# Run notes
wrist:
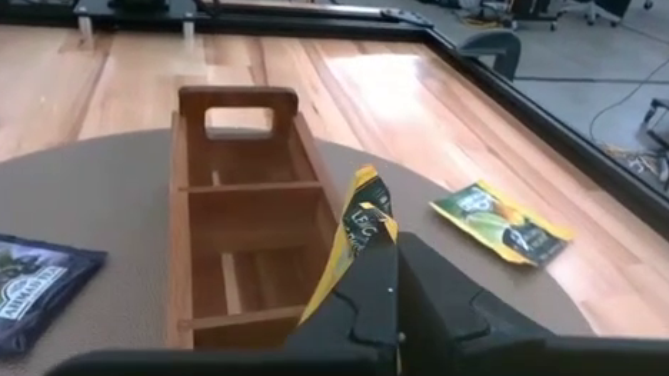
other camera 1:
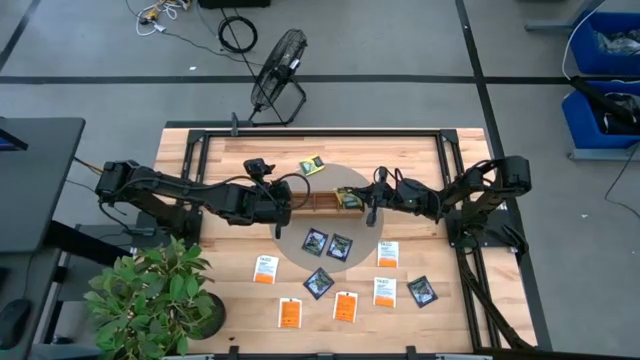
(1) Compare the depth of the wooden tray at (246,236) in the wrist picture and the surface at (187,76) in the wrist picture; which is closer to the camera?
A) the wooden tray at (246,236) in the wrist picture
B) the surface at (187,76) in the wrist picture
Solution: A)
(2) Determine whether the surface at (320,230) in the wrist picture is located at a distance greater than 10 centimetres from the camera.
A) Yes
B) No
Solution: A)
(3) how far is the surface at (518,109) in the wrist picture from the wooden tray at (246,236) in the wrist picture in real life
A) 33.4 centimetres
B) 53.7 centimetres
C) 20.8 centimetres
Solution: A)
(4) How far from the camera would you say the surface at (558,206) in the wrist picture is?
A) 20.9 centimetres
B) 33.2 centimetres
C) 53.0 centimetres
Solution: B)
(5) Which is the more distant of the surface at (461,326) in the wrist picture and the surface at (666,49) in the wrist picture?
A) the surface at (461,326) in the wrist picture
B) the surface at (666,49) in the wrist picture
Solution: B)
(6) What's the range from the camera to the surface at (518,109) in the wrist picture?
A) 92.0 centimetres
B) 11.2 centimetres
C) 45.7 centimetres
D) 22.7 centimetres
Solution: C)
